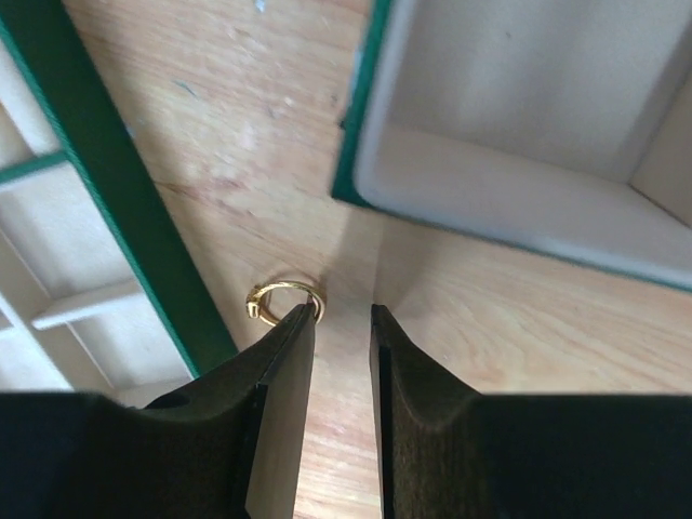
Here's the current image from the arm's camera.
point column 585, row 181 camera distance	11 cm
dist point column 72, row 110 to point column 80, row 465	11 cm
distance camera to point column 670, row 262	7 cm
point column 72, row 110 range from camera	11 cm
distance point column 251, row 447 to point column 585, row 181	10 cm
